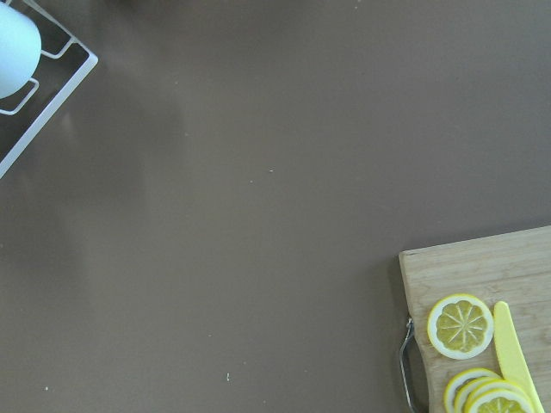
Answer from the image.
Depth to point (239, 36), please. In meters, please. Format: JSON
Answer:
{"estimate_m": 0.385}
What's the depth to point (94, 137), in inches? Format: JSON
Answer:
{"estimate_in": 15.6}
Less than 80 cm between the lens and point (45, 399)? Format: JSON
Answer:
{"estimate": true}
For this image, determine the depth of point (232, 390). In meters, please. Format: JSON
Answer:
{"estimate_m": 0.373}
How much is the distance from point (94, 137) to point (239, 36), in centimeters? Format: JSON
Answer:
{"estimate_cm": 17.4}
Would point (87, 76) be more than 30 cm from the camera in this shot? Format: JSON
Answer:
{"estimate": true}
